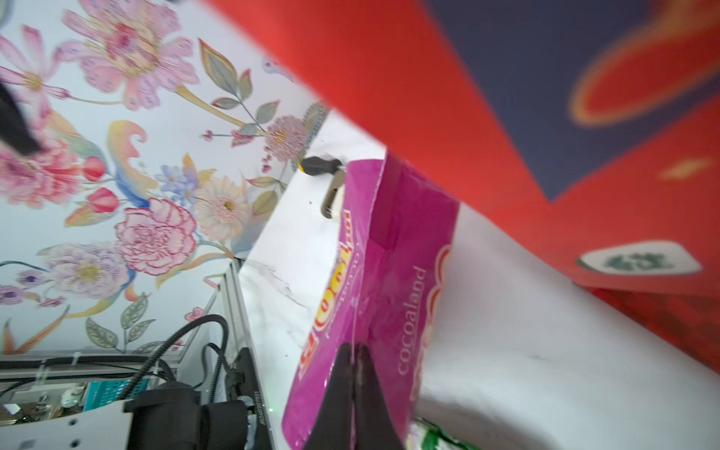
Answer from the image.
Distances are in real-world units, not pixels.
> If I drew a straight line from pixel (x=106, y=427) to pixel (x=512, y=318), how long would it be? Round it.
around 0.37 meters
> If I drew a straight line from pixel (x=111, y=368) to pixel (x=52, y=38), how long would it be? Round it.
around 0.56 meters
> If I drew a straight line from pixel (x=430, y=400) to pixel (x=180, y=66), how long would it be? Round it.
around 0.53 meters
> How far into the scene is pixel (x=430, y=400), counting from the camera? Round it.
around 0.21 meters
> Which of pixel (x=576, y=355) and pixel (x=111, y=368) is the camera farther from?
pixel (x=111, y=368)
